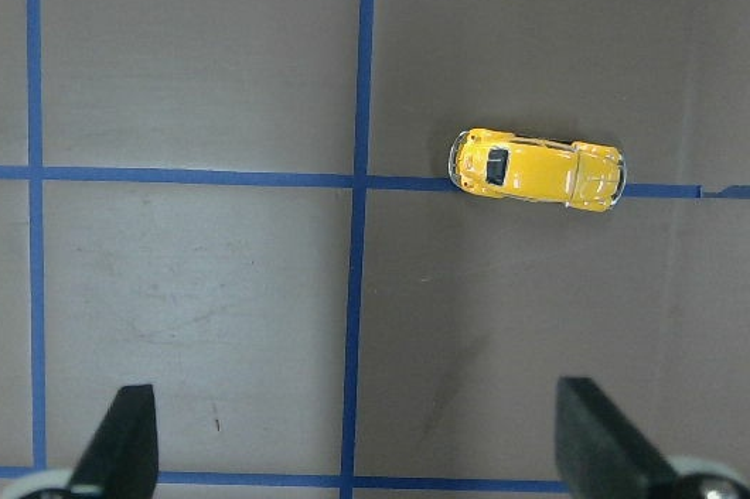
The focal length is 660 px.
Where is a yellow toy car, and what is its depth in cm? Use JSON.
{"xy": [582, 174], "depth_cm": 44.6}
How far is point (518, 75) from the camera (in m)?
0.48
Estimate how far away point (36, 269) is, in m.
0.50
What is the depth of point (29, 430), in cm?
51.3
